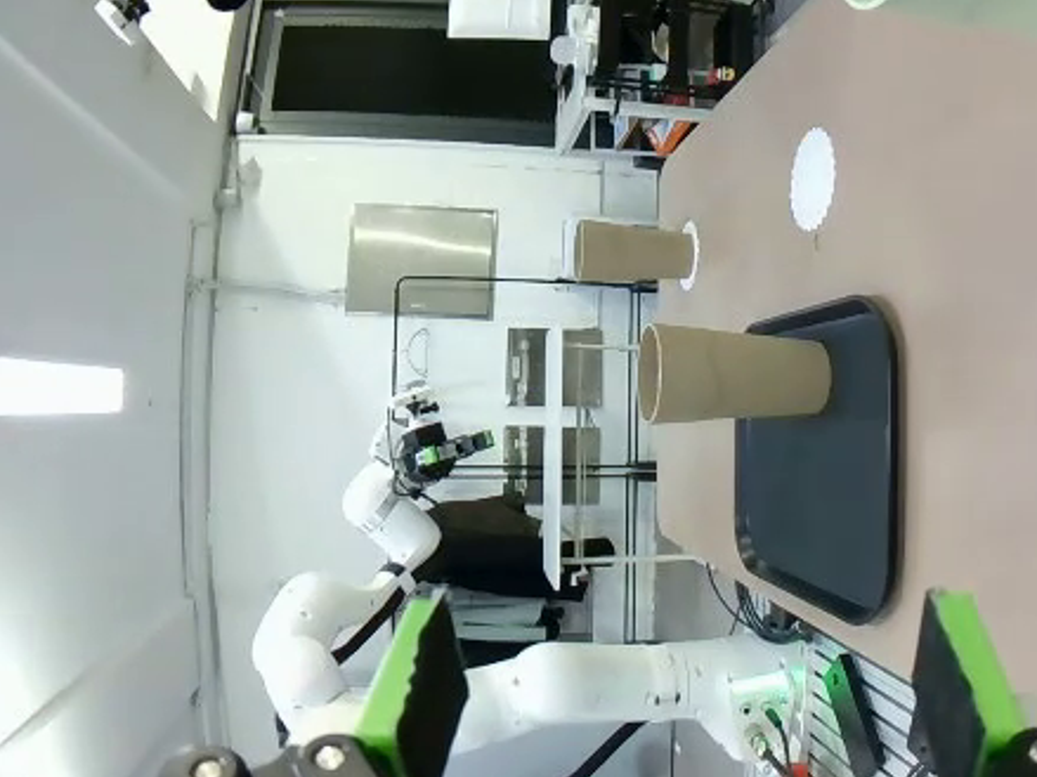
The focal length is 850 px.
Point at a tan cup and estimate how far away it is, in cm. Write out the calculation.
Location: (698, 374)
Endpoints: (638, 373), (830, 373)
Apparent size = 830 - 638 = 192 px
Physical size ~ 16.9 cm
Depth = focal length * physical size / apparent size = 850 * 16.9 / 192 = 74.8 cm
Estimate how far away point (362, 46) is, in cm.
468.1
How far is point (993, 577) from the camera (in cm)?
49.1
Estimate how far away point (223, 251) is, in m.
4.314
